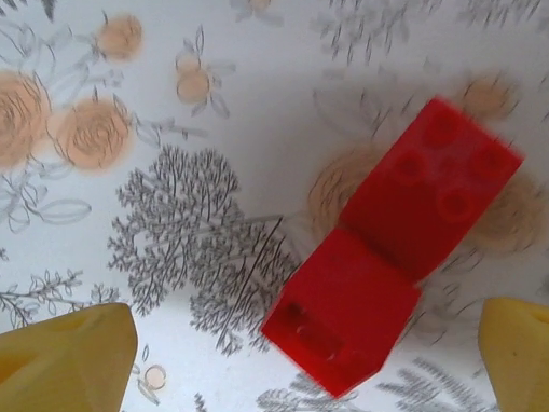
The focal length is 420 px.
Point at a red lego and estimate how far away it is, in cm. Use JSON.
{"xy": [341, 312], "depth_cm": 11.3}
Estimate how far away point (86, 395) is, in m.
0.075
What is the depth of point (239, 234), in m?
0.145
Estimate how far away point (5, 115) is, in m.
0.166
